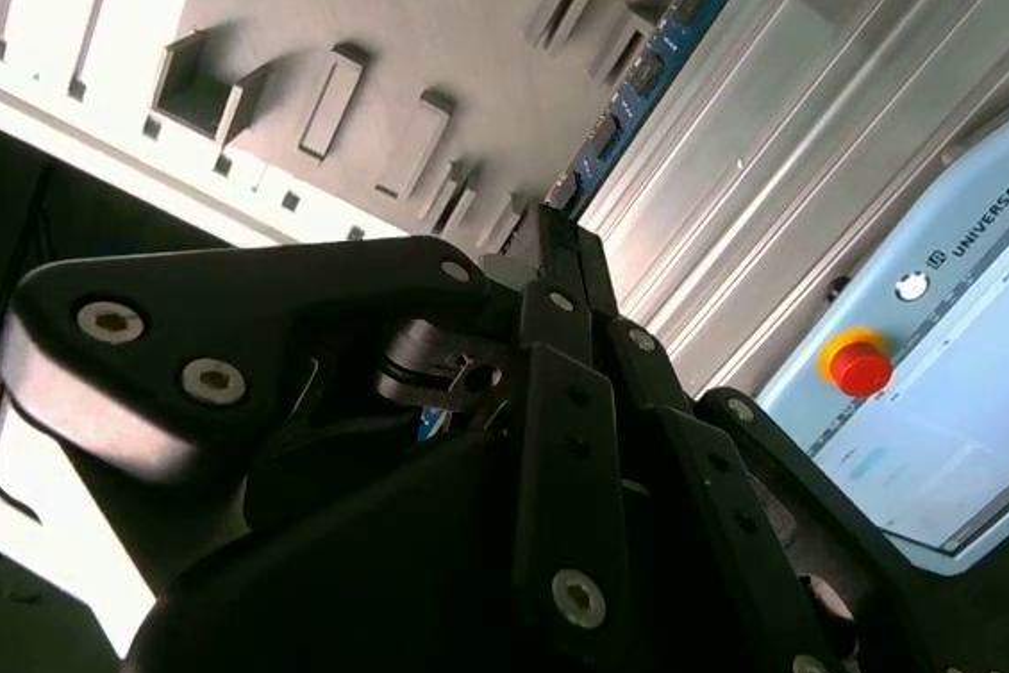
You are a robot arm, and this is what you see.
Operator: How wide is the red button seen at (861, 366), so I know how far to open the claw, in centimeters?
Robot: 3.0 centimeters
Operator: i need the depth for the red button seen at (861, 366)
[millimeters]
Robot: 368 millimeters
